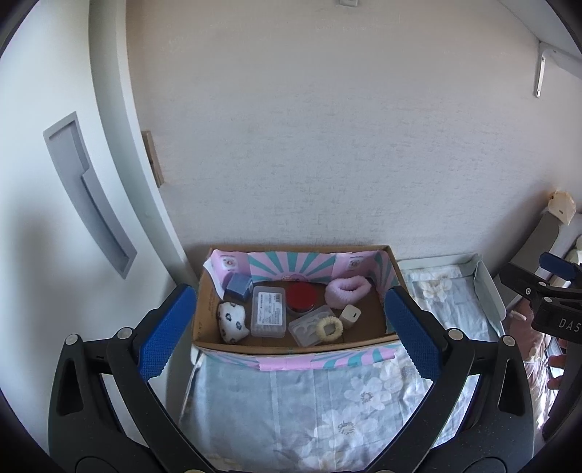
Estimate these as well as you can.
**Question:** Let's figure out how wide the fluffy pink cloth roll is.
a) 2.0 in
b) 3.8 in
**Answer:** a)

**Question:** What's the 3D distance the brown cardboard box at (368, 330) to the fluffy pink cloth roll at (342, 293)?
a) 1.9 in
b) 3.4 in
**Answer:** b)

